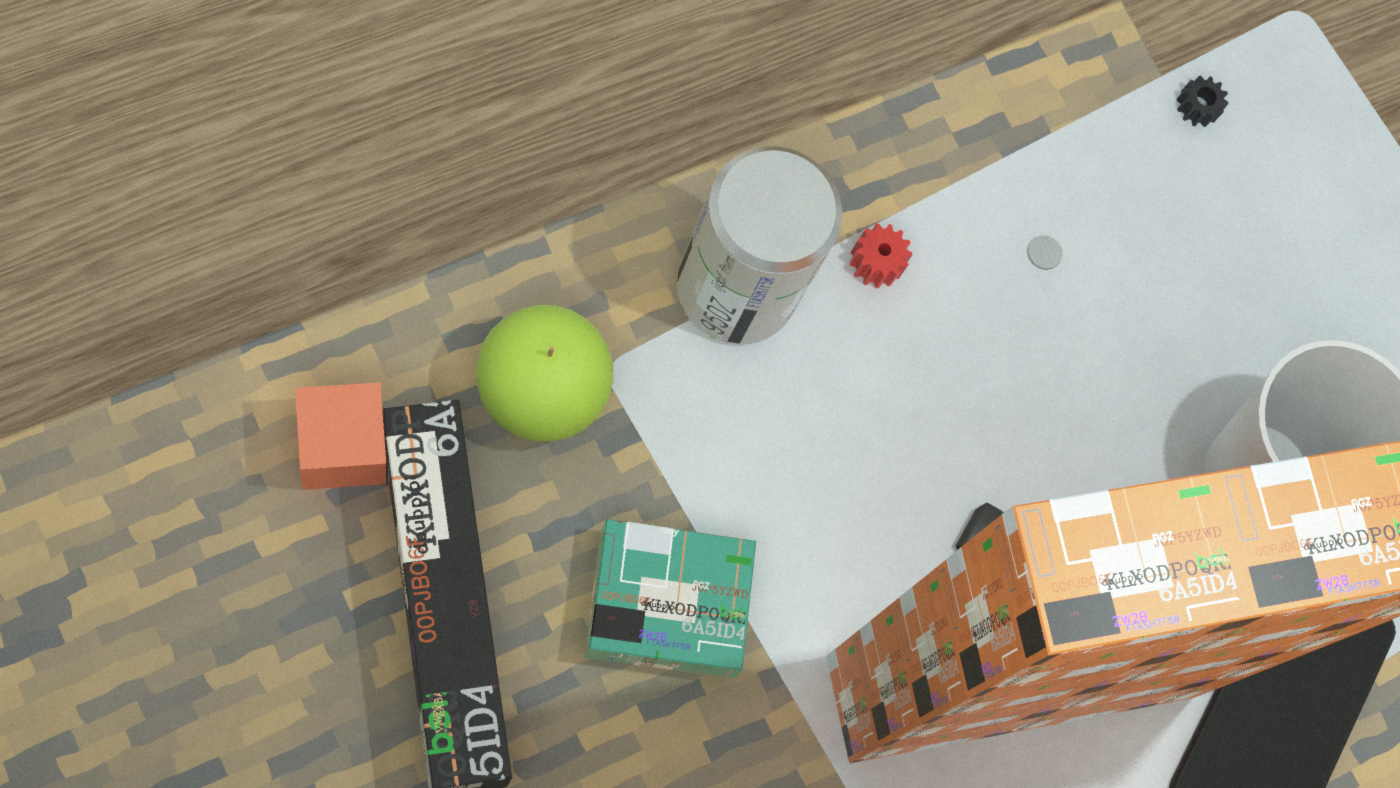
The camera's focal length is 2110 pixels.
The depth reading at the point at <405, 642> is 42 in.
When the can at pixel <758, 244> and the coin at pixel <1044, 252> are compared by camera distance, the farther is the coin.
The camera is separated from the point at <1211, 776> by 43 in.
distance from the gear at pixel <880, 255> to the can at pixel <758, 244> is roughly 5 in
